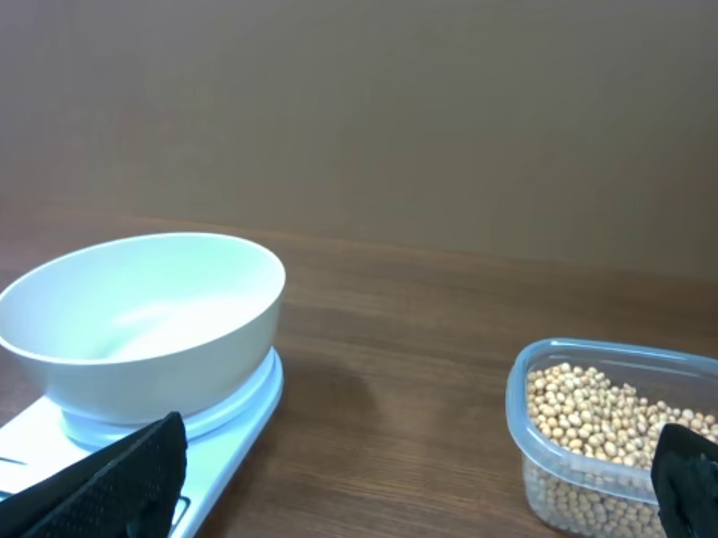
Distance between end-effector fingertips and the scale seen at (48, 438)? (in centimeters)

31.0 centimeters

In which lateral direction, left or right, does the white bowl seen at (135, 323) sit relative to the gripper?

left

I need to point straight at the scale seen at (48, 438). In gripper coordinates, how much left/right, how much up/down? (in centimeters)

left 22.9 centimeters, then down 14.5 centimeters

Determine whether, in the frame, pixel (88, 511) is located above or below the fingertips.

below

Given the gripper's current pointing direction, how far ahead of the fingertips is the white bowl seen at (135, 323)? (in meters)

0.243 meters

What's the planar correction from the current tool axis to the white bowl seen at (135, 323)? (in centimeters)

left 22.0 centimeters, then down 12.0 centimeters

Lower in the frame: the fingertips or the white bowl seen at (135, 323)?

the fingertips

